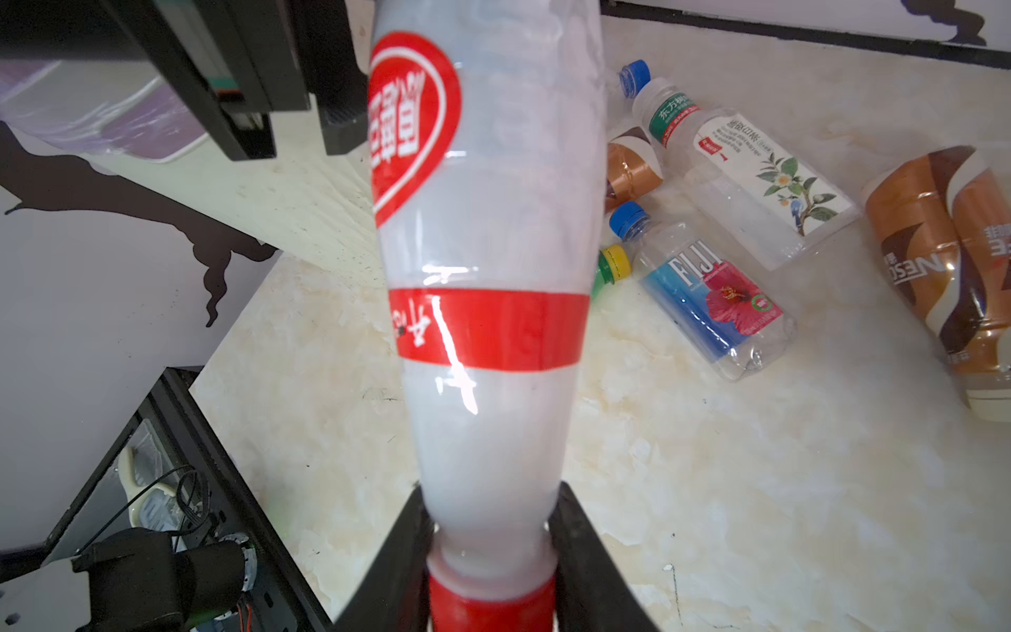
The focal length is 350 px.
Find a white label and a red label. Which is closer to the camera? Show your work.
White label: at (770, 174), depth ≈ 27.1 cm
Red label: at (426, 77), depth ≈ 5.0 cm
Compare the depths: 5.0 < 27.1
Answer: red label
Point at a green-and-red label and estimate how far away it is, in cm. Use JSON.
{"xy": [679, 106], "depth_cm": 32.6}
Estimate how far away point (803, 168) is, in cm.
26.6
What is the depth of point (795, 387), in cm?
27.5
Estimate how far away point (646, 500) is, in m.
0.284
